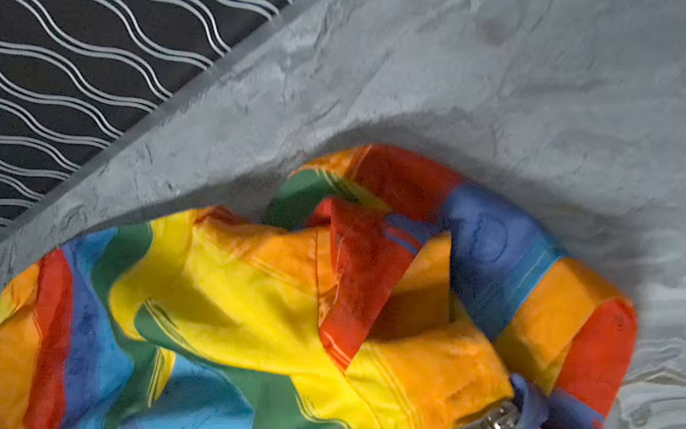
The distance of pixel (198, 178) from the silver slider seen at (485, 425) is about 29.6 centimeters.
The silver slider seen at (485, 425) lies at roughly 16.0 centimeters from the camera.
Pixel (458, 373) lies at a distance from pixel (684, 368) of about 9.3 centimeters.
